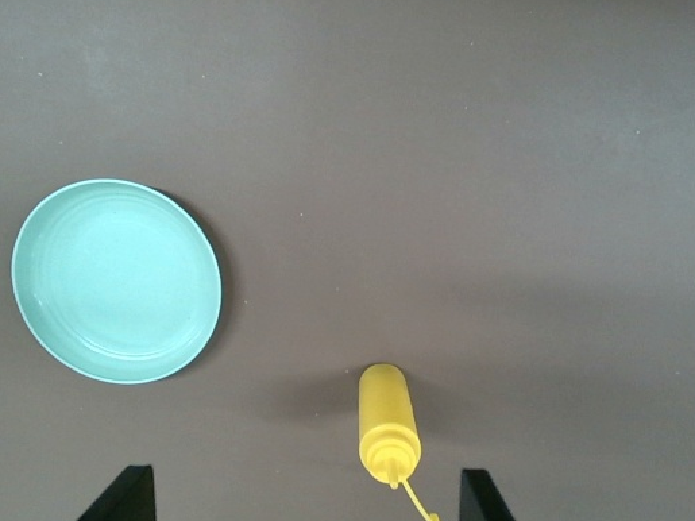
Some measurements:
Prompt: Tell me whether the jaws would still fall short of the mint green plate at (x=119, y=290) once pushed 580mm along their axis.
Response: no

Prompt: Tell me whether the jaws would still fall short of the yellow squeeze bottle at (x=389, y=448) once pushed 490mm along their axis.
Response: no

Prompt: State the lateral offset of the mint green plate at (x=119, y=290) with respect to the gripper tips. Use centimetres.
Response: My estimate is 20.8cm left.

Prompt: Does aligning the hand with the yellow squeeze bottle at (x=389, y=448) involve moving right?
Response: yes

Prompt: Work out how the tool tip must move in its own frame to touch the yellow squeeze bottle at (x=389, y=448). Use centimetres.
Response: The gripper should go 4.5cm right, 8.4cm down and 21.6cm forward.

